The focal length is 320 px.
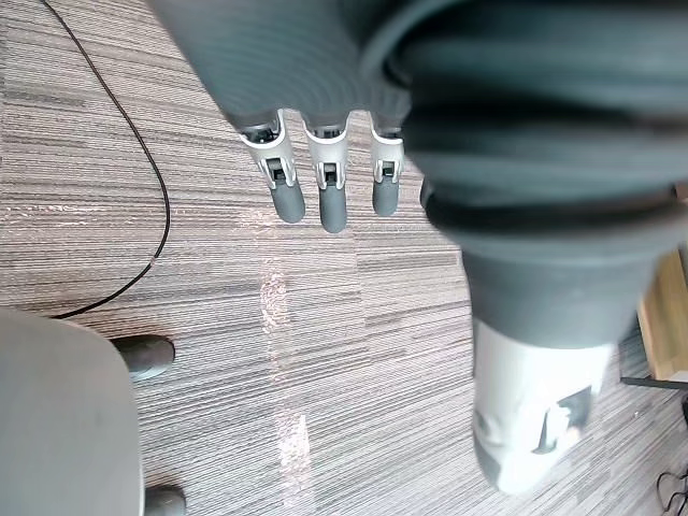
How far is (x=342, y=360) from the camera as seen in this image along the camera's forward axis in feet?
2.137

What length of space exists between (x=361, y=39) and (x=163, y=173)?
1.901 ft

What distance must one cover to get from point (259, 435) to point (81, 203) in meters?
0.453

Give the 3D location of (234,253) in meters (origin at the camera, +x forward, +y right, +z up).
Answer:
(0.572, -0.210, 0.025)

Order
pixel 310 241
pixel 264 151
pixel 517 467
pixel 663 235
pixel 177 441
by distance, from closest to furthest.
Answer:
pixel 663 235
pixel 517 467
pixel 264 151
pixel 177 441
pixel 310 241

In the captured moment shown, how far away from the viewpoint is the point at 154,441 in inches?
18.81

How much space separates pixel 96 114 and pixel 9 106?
0.101 metres

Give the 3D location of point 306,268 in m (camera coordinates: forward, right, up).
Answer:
(0.639, -0.093, -0.001)

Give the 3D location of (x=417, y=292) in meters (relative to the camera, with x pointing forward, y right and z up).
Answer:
(0.780, 0.153, -0.061)

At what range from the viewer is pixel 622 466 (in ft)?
3.840

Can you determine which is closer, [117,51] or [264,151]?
[264,151]

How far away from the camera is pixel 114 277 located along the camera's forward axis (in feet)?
1.572

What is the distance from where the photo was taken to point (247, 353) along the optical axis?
0.561 m

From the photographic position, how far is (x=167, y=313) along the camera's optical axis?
1.667 ft

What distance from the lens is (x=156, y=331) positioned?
0.498 meters

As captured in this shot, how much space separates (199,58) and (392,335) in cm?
69.4

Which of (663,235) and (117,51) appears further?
(117,51)

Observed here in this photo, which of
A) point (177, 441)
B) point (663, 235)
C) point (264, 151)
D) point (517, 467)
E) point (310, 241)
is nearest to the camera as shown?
point (663, 235)

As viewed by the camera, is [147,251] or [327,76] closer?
[327,76]

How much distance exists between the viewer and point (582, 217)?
4.6 cm

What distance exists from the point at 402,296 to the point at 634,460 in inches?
49.01

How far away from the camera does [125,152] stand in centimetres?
50.7

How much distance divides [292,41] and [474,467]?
0.951m
